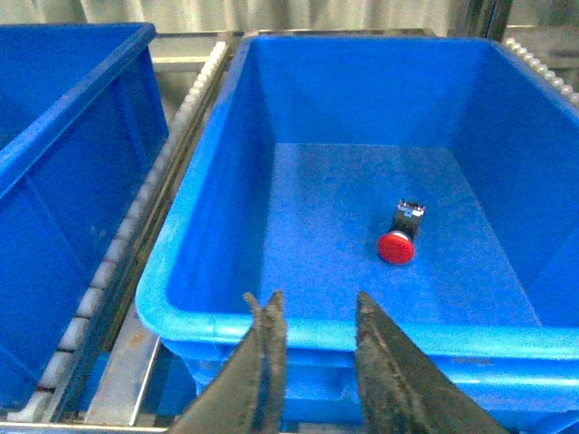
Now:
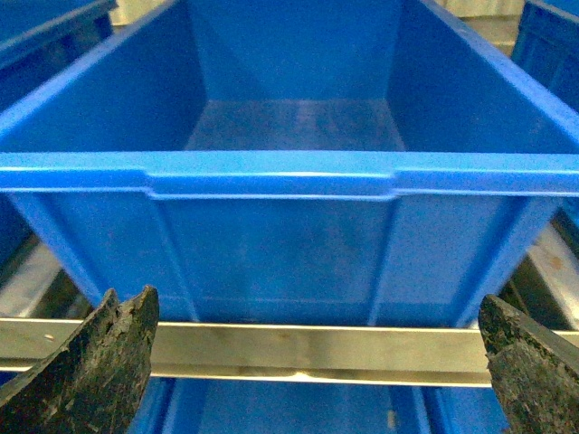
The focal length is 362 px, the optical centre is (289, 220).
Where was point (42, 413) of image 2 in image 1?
on the gripper
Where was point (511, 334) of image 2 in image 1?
on the gripper
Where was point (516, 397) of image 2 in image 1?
on the gripper
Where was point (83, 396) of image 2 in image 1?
on the gripper
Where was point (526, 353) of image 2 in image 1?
on the gripper
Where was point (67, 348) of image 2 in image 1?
on the gripper
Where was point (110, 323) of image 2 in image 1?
on the gripper
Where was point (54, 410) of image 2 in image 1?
on the gripper
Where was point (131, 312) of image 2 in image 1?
on the gripper
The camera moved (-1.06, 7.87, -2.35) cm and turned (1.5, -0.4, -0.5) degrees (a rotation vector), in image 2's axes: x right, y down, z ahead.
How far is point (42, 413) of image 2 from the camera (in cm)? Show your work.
In image 1: it moves with the camera, so can't triangulate
Depth by eye ≈ 6.2 cm
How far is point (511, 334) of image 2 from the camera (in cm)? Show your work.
In image 1: it moves with the camera, so can't triangulate
Depth by eye ≈ 8.4 cm
